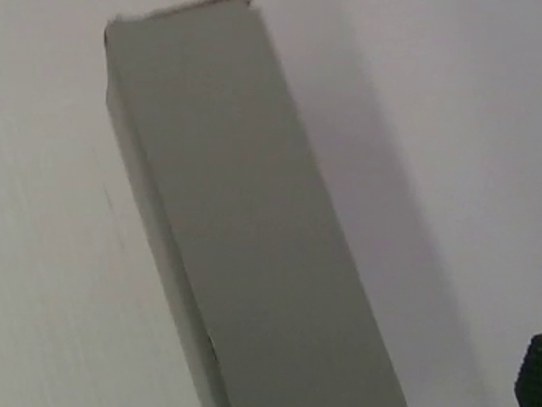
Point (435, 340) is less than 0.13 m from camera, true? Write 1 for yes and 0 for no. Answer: 0
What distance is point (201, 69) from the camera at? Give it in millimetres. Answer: 146 mm
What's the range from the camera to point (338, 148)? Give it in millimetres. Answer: 267 mm
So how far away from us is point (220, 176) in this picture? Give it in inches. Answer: 5.6 in
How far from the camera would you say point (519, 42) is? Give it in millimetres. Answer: 291 mm
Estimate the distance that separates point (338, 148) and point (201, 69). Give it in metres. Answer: 0.130 m
